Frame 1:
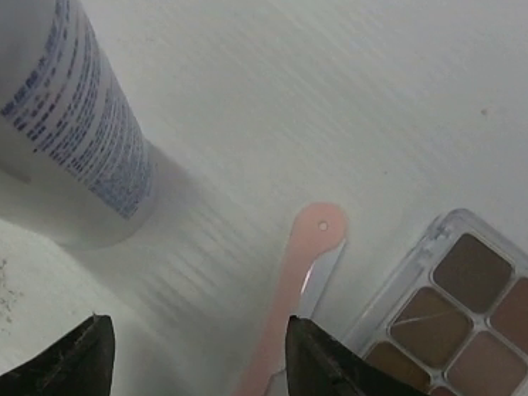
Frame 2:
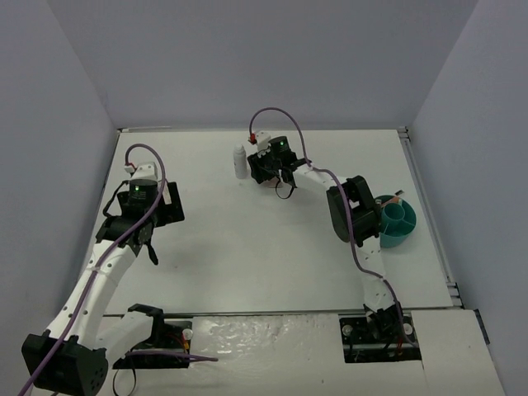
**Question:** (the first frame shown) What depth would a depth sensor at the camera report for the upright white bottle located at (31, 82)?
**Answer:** About 3 in from the camera.

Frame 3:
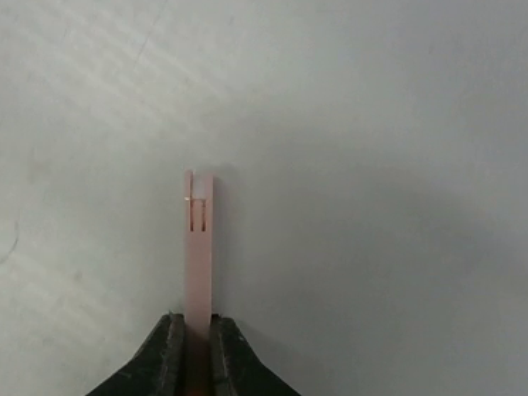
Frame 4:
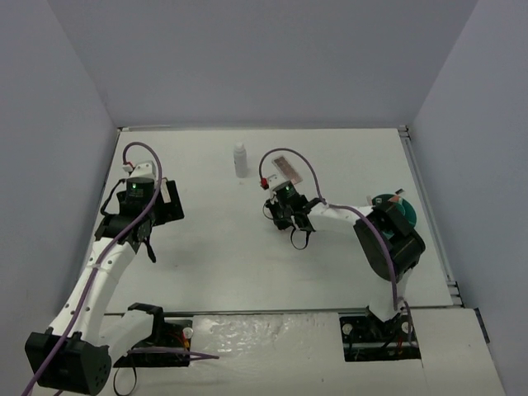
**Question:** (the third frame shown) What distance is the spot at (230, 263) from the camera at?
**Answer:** 6 in or so.

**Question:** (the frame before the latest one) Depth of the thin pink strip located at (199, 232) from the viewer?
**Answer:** I'd say 6 in.

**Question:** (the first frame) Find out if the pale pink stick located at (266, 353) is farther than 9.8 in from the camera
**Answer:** No

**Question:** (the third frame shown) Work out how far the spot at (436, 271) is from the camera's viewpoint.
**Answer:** That's 6 in.

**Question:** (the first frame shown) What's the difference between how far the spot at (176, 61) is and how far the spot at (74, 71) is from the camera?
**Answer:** Roughly 4 in farther from the camera.

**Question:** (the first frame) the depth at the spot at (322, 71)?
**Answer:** The depth is 7 in.

